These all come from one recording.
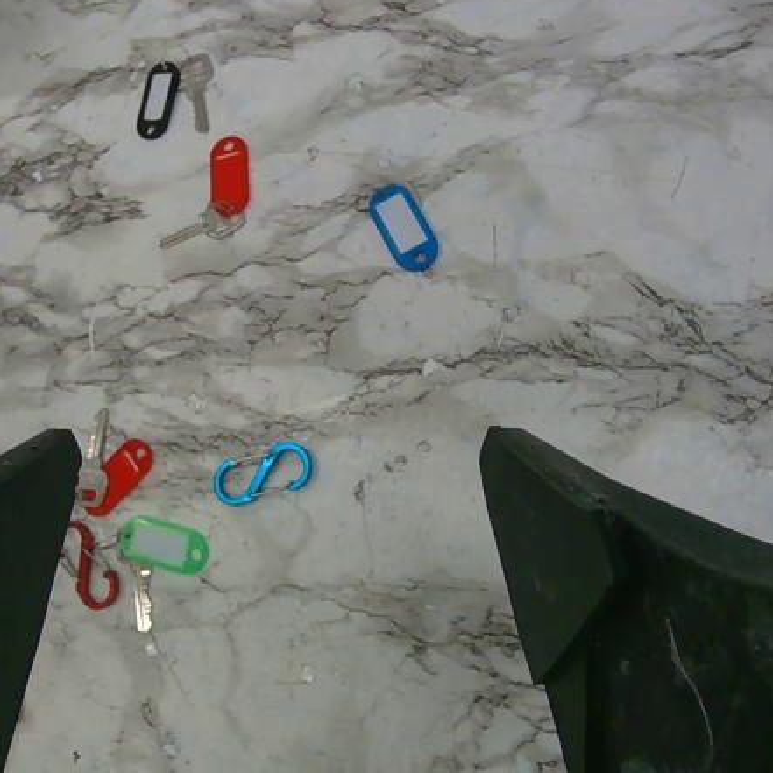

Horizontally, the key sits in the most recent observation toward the left.
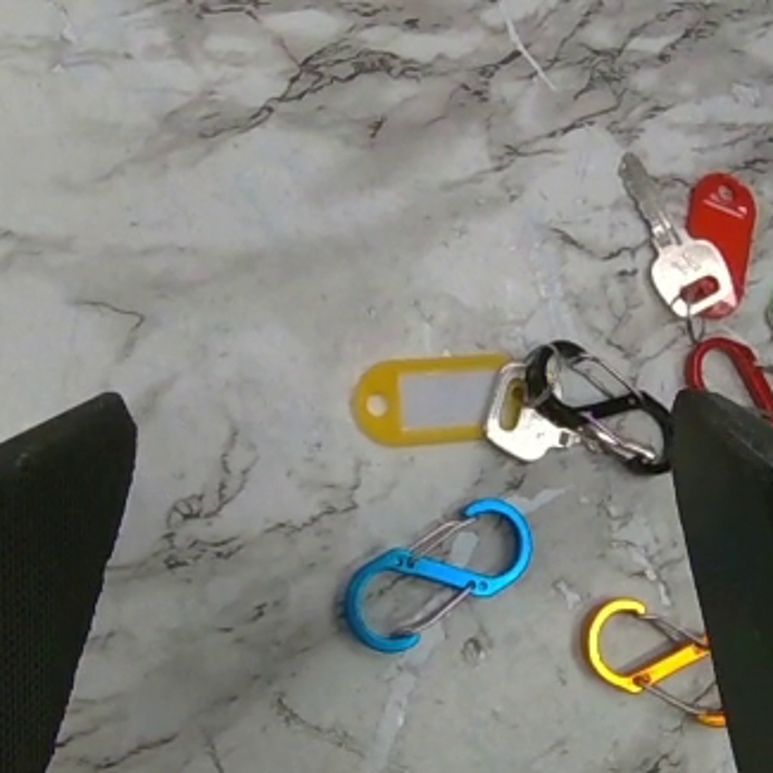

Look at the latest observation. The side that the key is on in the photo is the right.
